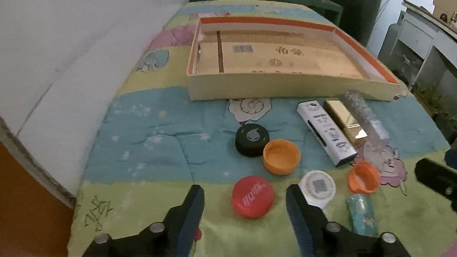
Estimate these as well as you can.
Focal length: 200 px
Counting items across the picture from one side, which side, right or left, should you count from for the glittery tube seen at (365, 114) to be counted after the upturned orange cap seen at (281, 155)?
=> left
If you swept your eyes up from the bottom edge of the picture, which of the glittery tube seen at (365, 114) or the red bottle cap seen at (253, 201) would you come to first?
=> the red bottle cap
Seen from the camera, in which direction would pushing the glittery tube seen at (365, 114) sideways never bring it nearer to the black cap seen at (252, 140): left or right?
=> right
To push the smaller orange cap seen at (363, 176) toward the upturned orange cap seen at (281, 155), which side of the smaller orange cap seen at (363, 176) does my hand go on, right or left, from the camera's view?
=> right
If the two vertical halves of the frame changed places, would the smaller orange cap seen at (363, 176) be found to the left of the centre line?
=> yes
